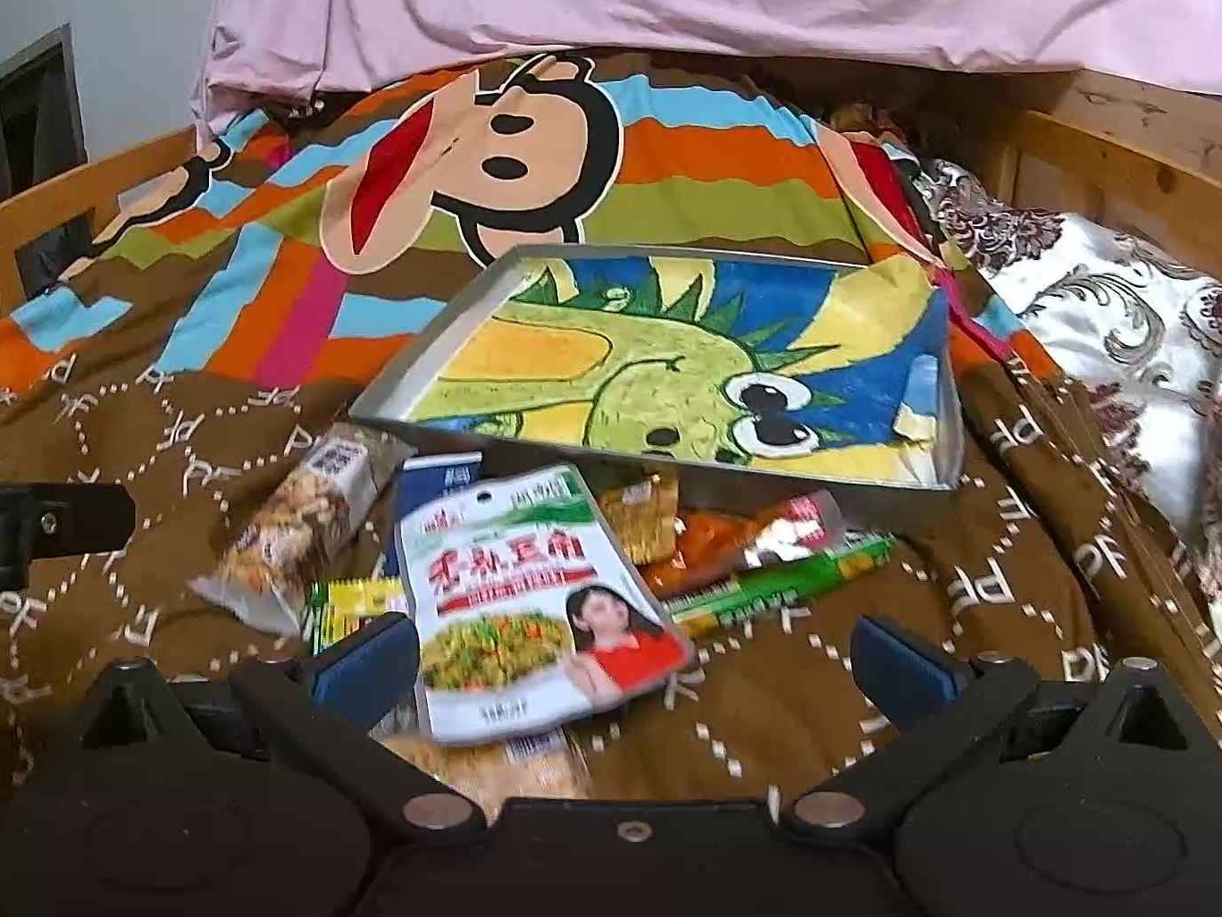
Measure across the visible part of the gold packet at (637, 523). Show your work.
Real size ~ 3.1 cm
Edges: (613, 531), (678, 511)
Size in the image = sqrt((678 - 613)**2 + (531 - 511)**2) = 68 px
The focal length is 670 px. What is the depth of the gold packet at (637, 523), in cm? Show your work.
Depth = focal length * real size / size in the image = 670 * 3.1 / 68 = 30.5 cm
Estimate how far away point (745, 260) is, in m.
0.508
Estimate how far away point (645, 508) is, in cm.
30.5
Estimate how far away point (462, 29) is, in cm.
70.2
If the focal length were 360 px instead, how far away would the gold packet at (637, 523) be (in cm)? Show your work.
Depth = focal length * real size / size in the image = 360 * 3.1 / 68 = 16.4 cm
